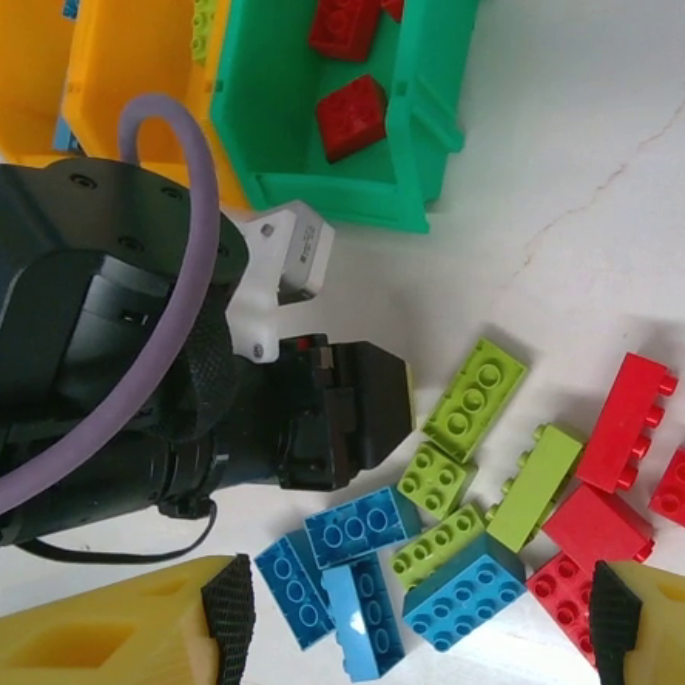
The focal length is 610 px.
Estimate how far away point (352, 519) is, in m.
0.35
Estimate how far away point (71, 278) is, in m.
0.14
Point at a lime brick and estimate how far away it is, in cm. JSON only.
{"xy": [489, 377], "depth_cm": 33.0}
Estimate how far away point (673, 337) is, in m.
0.30
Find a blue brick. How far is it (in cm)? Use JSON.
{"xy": [483, 579], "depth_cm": 30.7}
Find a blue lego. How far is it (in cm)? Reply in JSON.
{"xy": [290, 574], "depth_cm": 36.6}
